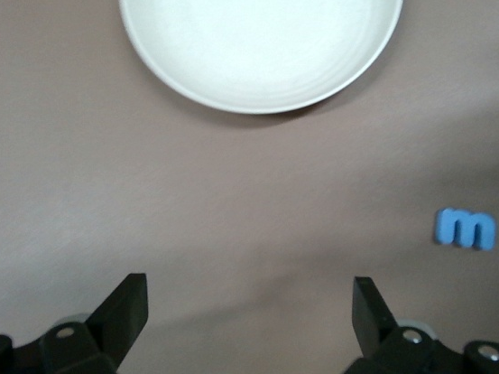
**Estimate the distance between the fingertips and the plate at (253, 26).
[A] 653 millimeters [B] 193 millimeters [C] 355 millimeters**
[B]

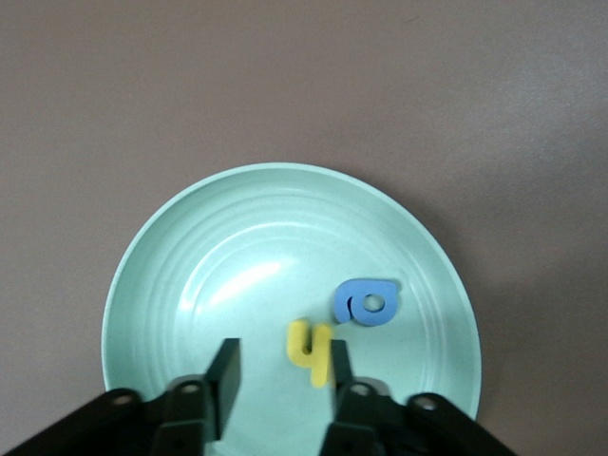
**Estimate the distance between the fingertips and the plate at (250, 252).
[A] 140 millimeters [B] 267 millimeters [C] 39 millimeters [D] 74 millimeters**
[D]

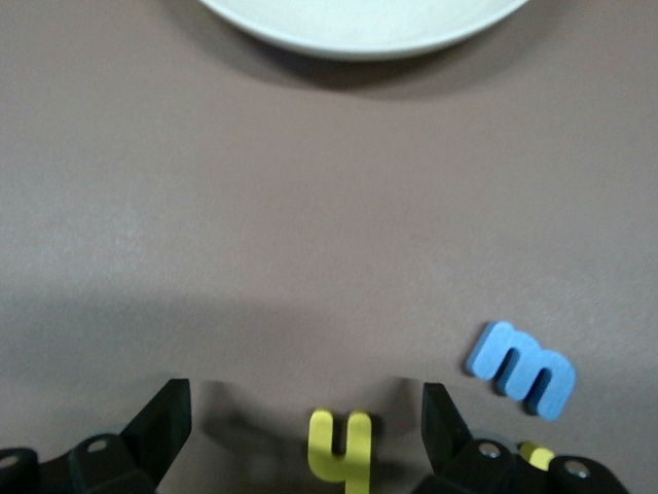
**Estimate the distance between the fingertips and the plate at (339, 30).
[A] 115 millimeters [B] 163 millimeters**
[B]

